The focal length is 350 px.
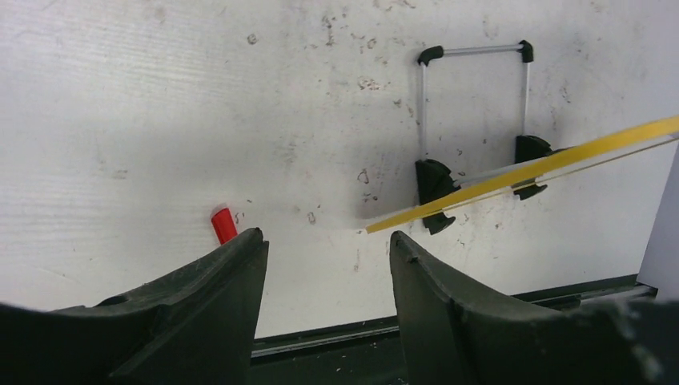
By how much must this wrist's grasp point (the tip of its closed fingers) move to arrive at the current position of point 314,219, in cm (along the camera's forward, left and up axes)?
(14.7, 1.5, -0.2)

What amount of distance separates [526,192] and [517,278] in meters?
0.130

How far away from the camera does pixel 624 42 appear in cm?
44.9

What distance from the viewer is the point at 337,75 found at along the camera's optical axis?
276 mm

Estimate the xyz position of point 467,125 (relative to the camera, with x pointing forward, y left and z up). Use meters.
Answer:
(0.353, -0.132, 0.073)

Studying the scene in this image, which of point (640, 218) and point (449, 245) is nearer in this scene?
point (449, 245)

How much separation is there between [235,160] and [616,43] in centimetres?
50.2

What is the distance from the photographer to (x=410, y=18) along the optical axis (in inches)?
11.59

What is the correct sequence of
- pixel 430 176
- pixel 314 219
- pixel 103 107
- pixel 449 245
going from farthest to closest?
1. pixel 449 245
2. pixel 430 176
3. pixel 314 219
4. pixel 103 107

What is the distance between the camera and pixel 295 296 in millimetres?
305

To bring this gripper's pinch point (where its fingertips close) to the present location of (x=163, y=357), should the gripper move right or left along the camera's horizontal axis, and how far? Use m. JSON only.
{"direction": "left", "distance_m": 0.027}

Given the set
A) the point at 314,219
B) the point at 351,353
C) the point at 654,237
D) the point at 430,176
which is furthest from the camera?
the point at 654,237

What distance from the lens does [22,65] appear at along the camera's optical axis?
0.625ft

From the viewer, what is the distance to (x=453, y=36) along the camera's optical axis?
1.047ft

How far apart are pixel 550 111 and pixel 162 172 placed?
1.382ft

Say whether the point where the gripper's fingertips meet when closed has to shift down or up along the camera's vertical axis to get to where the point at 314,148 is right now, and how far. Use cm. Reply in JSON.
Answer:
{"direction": "up", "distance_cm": 5.6}

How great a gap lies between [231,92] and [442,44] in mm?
196

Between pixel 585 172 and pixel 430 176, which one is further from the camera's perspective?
pixel 585 172

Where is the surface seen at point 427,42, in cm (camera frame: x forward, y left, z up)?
(30.8, -8.0, 13.7)

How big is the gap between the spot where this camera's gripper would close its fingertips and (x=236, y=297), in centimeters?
5.3

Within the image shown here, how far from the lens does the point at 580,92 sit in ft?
1.407

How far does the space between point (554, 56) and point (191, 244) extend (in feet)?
1.404

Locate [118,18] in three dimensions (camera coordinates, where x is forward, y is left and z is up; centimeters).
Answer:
(20.5, 13.1, 10.6)

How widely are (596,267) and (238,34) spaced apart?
2.043 ft

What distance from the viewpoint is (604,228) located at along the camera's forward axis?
53.7 centimetres

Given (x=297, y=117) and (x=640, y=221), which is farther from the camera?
(x=640, y=221)

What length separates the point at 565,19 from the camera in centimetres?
38.6
